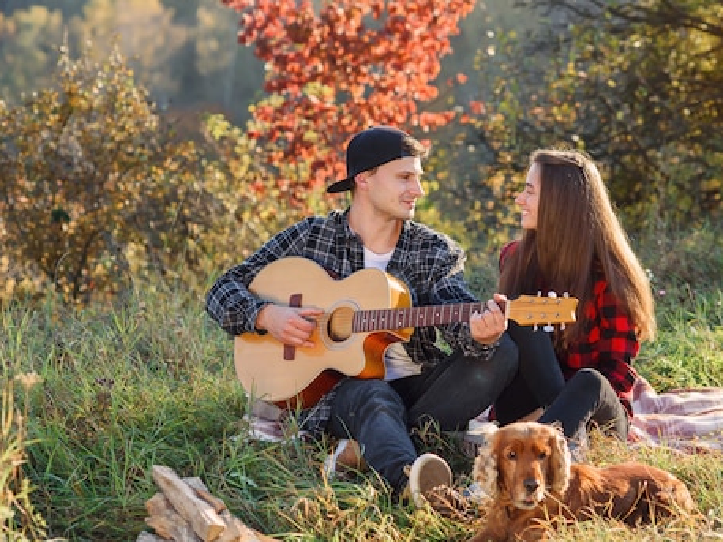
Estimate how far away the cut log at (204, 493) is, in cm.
356.6
